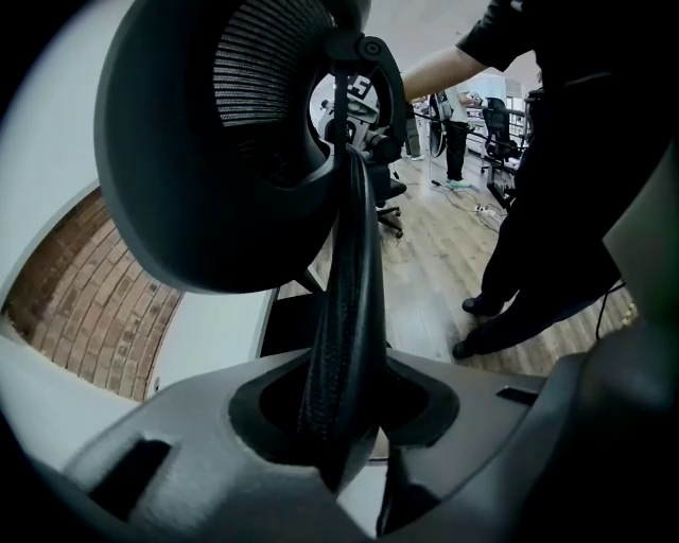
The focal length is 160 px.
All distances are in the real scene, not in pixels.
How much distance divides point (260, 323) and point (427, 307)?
3.348 feet

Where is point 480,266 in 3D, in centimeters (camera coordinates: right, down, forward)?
(111.5, -1.8, 102.0)

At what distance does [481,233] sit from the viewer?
46.78 inches

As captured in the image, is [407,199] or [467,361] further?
[407,199]

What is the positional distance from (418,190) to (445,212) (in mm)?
600

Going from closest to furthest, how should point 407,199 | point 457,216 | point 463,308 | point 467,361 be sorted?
point 467,361
point 463,308
point 457,216
point 407,199

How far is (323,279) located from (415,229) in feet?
3.36

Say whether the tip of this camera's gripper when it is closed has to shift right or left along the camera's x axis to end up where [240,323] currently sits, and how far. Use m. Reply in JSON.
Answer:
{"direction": "left", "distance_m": 0.298}

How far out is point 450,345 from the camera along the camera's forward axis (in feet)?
2.64

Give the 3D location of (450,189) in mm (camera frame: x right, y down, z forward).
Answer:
(1463, -1044, 1715)

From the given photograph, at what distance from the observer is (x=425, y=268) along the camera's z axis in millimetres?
1180

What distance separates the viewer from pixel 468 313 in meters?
0.87

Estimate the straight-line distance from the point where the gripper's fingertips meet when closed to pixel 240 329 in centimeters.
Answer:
43.1

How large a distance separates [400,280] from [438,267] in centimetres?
33.0

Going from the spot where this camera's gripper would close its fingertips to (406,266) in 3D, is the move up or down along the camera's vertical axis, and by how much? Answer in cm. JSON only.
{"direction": "up", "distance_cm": 7.3}

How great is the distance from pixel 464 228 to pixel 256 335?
1.78 meters

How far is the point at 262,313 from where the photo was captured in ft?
1.41

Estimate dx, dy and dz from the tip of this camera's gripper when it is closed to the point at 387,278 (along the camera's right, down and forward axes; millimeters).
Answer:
(387, 21, 1134)

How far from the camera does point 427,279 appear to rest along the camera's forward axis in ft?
3.69

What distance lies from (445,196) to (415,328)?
167.1cm

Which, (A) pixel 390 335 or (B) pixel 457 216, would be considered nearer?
(A) pixel 390 335

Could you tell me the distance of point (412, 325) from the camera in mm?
967

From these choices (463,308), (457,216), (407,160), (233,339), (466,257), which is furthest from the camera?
(407,160)

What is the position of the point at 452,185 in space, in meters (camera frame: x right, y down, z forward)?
(1.516, -1.118, 1.720)

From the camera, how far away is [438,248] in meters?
1.25

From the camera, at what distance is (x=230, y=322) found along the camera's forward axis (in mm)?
433

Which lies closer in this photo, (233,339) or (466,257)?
(233,339)
